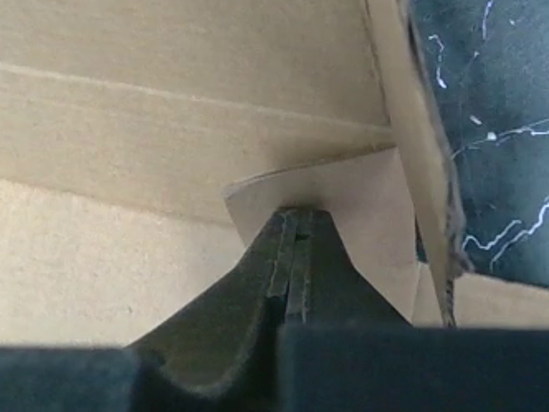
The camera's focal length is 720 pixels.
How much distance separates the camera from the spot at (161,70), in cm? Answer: 15.8 cm
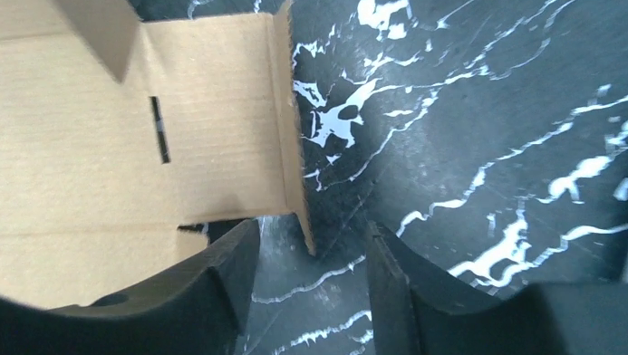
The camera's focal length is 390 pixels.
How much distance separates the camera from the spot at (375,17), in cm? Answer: 17.4 cm
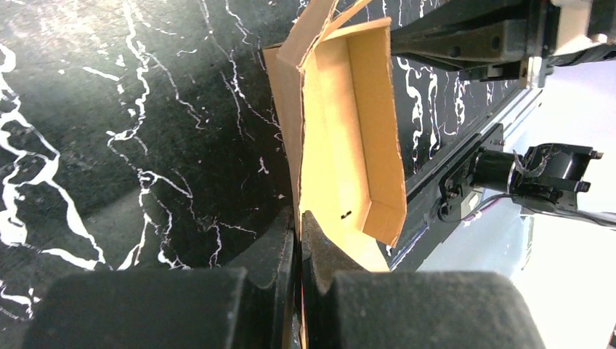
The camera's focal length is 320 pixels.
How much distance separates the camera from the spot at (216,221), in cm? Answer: 24.6 cm
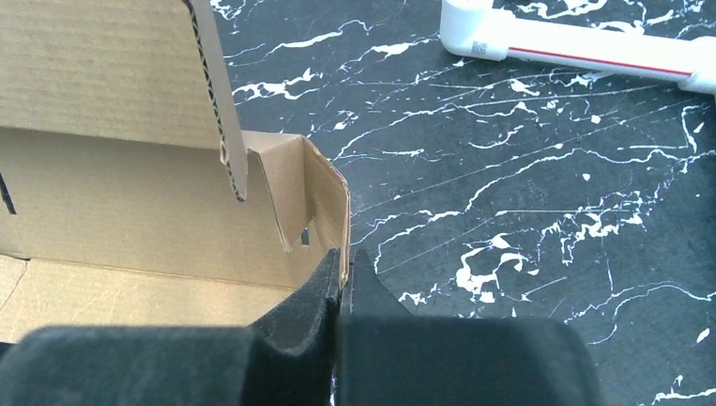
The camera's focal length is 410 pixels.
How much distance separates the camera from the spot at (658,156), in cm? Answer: 25.2 cm
